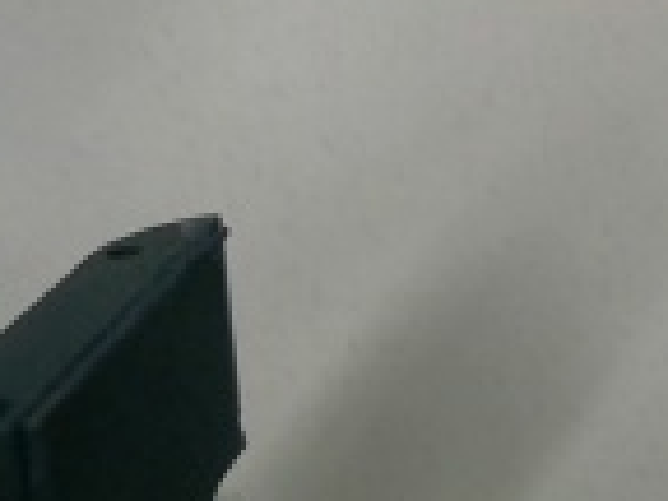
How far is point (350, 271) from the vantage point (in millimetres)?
159

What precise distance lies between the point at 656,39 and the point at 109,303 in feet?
0.370

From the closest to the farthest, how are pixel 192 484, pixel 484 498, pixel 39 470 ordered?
pixel 39 470 < pixel 192 484 < pixel 484 498

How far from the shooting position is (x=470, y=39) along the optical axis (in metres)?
0.164

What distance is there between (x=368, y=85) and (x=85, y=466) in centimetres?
10.0

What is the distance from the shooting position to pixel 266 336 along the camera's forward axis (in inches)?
6.22

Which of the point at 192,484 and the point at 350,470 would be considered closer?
the point at 192,484

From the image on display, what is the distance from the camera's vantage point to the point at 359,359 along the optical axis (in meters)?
0.156

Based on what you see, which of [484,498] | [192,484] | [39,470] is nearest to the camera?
[39,470]

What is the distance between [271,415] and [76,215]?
0.042 m

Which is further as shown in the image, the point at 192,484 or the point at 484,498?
the point at 484,498

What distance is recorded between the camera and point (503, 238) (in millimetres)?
158

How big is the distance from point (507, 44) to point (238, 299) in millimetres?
59

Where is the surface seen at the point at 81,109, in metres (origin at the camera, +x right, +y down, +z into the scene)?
(-0.038, -0.022, 0.166)

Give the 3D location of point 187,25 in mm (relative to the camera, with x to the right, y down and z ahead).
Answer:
(-22, -36, 167)

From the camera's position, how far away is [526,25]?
164mm

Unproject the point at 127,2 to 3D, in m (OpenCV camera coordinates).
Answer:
(-0.032, -0.040, 0.168)

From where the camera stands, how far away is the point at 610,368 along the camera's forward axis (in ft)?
0.502

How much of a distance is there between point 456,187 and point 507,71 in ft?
0.070

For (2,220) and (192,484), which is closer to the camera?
(192,484)

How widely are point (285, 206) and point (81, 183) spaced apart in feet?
0.101

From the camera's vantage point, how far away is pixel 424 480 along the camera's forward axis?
15.3 cm

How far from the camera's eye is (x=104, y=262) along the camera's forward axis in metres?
0.092
